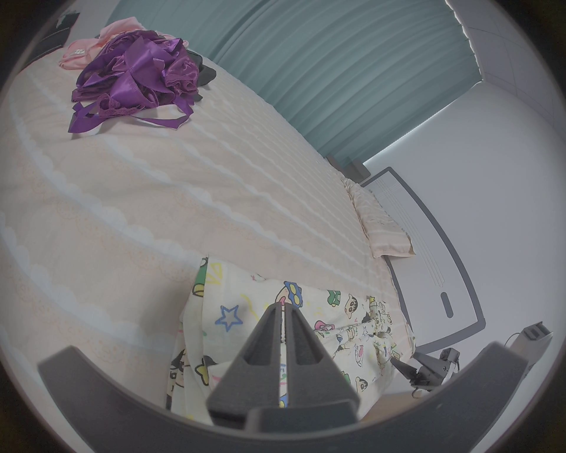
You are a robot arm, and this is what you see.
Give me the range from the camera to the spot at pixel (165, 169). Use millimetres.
approximately 148 mm
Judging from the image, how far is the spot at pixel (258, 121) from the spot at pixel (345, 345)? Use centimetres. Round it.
approximately 67 cm
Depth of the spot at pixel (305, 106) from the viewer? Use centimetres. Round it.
approximately 112 cm
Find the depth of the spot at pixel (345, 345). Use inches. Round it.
approximately 7 in
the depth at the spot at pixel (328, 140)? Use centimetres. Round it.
approximately 138 cm
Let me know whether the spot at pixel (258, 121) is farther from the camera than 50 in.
no
